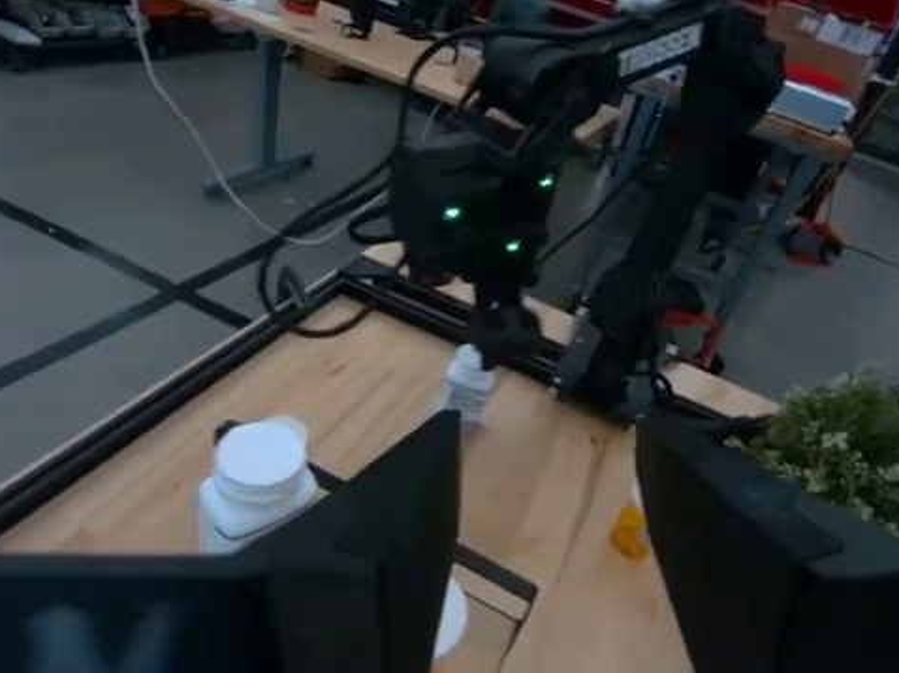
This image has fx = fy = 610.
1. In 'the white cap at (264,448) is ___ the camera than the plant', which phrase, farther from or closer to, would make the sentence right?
closer to
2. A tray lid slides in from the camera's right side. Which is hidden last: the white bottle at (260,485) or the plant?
the white bottle
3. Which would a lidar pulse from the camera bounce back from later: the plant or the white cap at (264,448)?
the plant
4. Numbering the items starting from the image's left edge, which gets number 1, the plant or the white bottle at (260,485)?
the white bottle
